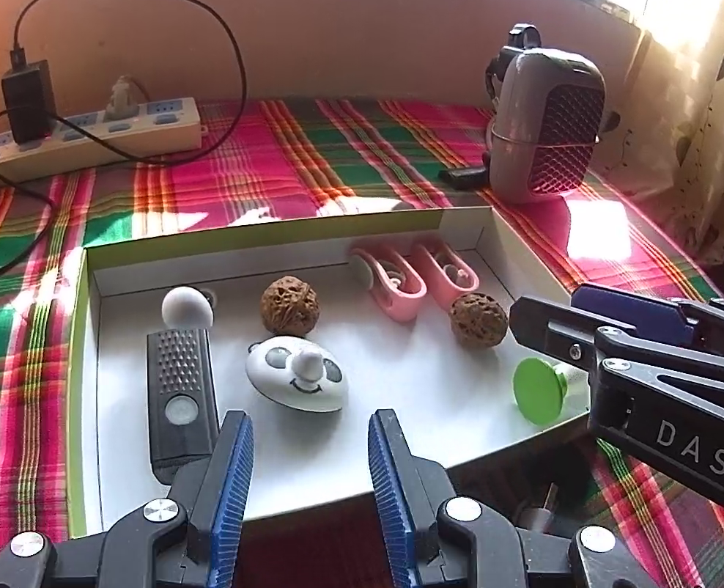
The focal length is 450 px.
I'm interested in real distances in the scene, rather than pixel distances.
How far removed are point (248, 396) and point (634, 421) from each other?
154mm

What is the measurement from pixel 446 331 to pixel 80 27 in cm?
44.4

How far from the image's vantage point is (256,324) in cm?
22.0

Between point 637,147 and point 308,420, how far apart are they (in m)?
0.740

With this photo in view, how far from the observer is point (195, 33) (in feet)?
1.274

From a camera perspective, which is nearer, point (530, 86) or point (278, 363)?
point (278, 363)

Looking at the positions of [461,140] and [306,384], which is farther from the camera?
[461,140]

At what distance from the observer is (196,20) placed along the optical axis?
380mm

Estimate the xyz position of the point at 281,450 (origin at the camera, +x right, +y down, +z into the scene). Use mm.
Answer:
(-32, 64, 175)

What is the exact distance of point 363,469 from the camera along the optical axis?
6.91 inches

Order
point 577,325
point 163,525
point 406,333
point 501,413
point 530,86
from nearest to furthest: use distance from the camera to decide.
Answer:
1. point 163,525
2. point 577,325
3. point 501,413
4. point 406,333
5. point 530,86

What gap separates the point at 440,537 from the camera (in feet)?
0.243

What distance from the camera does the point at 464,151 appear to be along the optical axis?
1.438 ft

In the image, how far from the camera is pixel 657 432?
0.080 metres

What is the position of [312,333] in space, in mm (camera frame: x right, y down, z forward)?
(-24, 19, 223)

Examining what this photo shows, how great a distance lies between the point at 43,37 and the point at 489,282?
47.2 cm

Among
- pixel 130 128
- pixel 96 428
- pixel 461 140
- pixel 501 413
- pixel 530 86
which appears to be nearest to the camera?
pixel 96 428

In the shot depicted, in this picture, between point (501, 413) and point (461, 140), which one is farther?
point (461, 140)

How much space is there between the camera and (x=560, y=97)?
296 millimetres

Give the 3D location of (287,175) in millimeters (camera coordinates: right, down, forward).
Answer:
(-56, -92, 339)

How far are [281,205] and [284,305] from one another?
125mm

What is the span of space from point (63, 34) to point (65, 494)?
0.435m

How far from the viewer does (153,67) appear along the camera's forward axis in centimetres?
39.3
